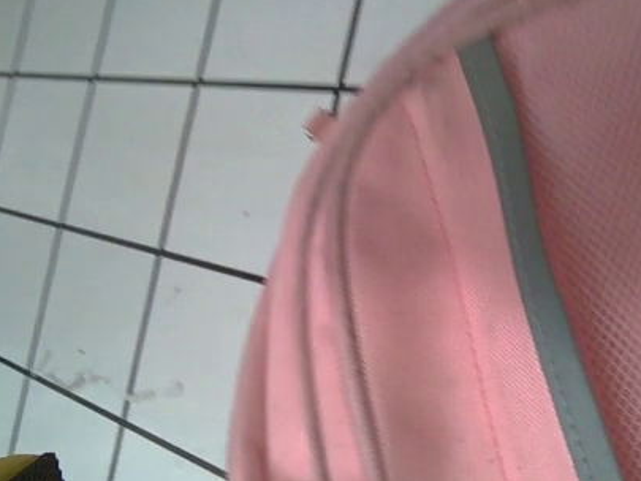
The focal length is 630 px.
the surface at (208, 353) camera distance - 33 centimeters
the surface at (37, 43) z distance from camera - 47 centimeters
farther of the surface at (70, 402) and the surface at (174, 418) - The surface at (70, 402)
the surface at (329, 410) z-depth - 19 centimeters
